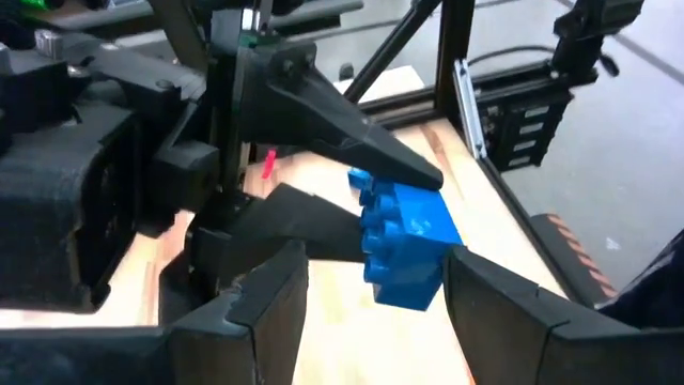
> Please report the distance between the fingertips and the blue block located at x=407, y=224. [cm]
About 1.4 cm
